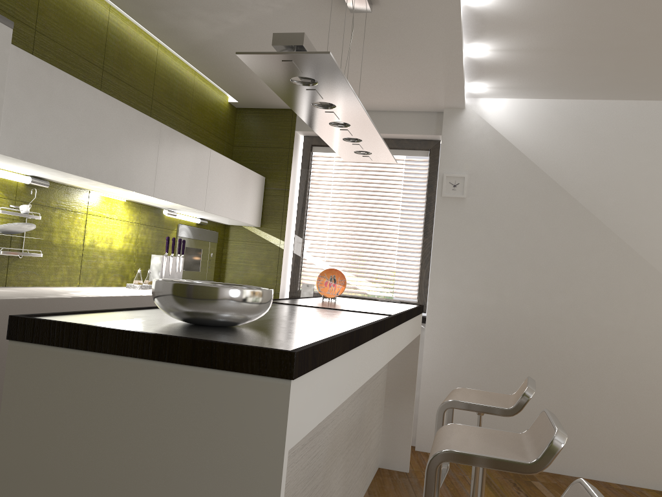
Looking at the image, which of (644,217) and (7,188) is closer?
(7,188)

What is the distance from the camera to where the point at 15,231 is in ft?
8.58

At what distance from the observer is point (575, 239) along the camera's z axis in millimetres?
4223

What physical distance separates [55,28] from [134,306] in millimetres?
1457

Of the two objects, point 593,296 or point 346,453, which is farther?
point 593,296

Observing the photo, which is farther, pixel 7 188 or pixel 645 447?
pixel 645 447

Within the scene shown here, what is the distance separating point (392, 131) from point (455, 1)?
1.94m

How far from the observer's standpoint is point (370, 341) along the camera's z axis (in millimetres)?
1953

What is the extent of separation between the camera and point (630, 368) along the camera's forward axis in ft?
13.4

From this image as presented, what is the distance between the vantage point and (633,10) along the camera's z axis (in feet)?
9.51

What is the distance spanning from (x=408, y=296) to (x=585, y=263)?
1.38 meters

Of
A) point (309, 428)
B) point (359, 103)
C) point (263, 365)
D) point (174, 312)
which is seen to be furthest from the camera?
point (359, 103)

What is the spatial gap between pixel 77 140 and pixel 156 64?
4.50 feet

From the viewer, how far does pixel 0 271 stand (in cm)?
268

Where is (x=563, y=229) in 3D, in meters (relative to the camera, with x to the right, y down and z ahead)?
(1.72, -0.14, 4.25)

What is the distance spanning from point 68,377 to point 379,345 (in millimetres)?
1204

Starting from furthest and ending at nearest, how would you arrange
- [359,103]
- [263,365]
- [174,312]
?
[359,103], [174,312], [263,365]

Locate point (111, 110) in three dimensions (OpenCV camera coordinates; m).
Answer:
(-1.09, -0.69, 2.85)

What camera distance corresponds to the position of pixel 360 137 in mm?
2890

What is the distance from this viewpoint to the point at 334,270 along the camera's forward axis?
3.44m

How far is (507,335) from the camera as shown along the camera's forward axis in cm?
429

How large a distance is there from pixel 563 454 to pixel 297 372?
12.2ft

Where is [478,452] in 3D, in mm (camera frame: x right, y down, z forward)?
(494, 681, 1915)
